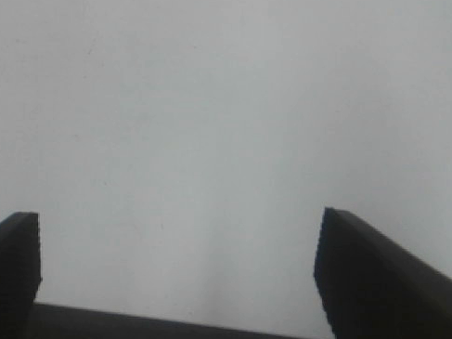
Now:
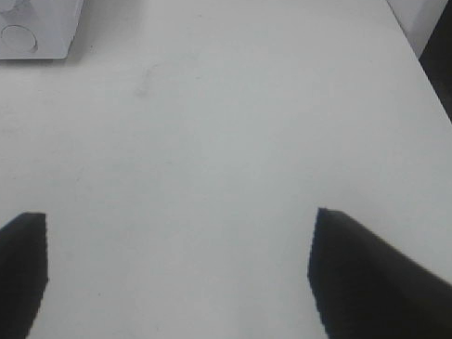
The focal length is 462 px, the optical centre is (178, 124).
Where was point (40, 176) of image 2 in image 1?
[45, 43]
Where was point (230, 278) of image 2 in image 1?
[243, 185]
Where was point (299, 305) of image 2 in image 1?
[310, 221]
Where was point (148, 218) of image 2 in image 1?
[162, 109]
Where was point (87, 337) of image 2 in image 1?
[89, 226]
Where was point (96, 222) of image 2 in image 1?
[106, 106]
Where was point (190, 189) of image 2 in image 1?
[212, 82]
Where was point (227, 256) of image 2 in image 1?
[243, 162]
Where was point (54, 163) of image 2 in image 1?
[61, 31]
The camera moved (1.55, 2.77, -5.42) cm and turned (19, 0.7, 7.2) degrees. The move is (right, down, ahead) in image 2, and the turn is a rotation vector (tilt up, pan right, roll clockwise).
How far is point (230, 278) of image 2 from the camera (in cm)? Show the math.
Same point in image 1: (243, 185)
Lens distortion: small
Without the rotation = (243, 185) rotated by (-19, -0.7, -7.2) degrees = (262, 344)
Disparity in y = 344 − 278 = 66 px
Pixels from centre = 344 − 124 = 220 px
Depth = (focal length × move down − pixels from centre × move ahead) ÷ disparity = (462 × 2.77 − 220 × (-5.42)) ÷ 66 = (1279.74 − (-1192.4)) ÷ 66 = 2472.14 ÷ 66 = 37.5 cm
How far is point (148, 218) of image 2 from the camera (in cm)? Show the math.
Same point in image 1: (162, 109)
Lens distortion: small
Without the rotation = (162, 109) rotated by (-19, -0.7, -7.2) degrees = (164, 269)
Disparity in y = 269 − 218 = 51 px
Pixels from centre = 269 − 124 = 145 px
Depth = (focal length × move down − pixels from centre × move ahead) ÷ disparity = (462 × 2.77 − 145 × (-5.42)) ÷ 51 = (1279.74 − (-785.9)) ÷ 51 = 2065.64 ÷ 51 = 40.5 cm
